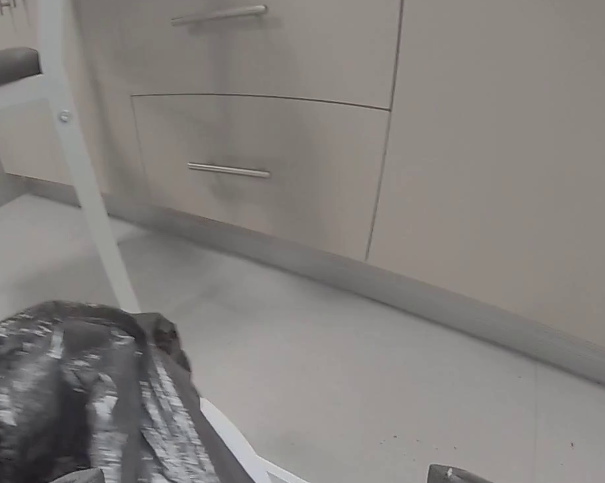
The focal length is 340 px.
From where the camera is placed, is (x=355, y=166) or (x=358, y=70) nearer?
(x=358, y=70)

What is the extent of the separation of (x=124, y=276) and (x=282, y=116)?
1.028 feet

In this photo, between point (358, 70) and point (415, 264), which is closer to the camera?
point (358, 70)

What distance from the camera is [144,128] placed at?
0.588m

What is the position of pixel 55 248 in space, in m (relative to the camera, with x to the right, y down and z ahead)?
(-0.618, -0.002, 0.732)

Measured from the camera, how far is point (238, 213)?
0.589 metres

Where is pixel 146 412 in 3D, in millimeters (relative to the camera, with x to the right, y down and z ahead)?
(-64, 69, 119)

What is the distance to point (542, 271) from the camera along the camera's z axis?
15.78 inches

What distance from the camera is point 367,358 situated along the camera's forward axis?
506 millimetres

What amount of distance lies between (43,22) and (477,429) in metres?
0.711

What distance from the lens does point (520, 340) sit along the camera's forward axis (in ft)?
1.691

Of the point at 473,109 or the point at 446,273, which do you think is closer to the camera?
the point at 473,109

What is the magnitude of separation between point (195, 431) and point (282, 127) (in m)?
0.436

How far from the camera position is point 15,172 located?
35.53 inches

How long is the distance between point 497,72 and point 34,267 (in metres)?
0.933

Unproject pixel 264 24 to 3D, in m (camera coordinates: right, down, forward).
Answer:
(-0.042, -0.285, 0.416)

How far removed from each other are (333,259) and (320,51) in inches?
13.60

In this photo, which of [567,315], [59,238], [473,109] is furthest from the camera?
[59,238]

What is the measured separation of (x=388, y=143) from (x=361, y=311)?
298 millimetres

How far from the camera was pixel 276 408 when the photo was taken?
418mm

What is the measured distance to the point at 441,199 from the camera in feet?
1.407

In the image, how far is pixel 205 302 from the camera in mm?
595

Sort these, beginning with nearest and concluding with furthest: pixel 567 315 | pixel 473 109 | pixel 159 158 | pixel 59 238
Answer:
pixel 473 109 → pixel 567 315 → pixel 159 158 → pixel 59 238
